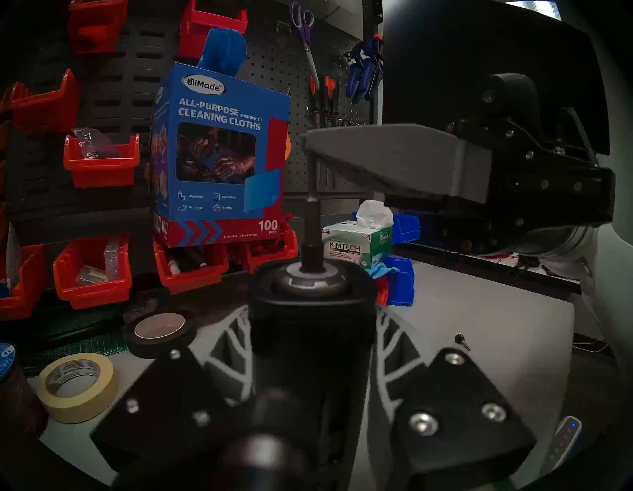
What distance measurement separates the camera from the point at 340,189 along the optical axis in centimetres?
74.9

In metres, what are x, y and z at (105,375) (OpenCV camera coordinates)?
(-0.256, 0.157, 0.237)

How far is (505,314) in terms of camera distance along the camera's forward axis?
44.7cm

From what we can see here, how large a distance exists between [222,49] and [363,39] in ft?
2.170

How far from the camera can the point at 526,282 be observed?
65.9 cm

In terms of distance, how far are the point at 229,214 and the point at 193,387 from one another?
0.316 m

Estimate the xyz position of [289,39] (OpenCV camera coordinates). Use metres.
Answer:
(-0.068, -0.534, 0.549)

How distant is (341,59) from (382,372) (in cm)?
84.0

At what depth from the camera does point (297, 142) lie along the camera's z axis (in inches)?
24.76

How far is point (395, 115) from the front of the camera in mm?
549

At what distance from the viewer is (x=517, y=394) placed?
9.74 inches

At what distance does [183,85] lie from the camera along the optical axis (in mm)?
262

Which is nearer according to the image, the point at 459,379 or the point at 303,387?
the point at 459,379

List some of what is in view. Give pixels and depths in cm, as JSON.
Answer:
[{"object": "silver-ringed socket", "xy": [310, 277], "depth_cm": 10.2}, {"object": "small black-headed pin", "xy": [462, 341], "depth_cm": 36.4}, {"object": "blue carton", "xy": [218, 154], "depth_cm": 31.7}]

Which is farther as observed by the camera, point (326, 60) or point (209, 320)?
point (326, 60)

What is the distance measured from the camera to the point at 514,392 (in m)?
0.252

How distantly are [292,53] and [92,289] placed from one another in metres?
0.670

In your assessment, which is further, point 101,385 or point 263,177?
point 263,177
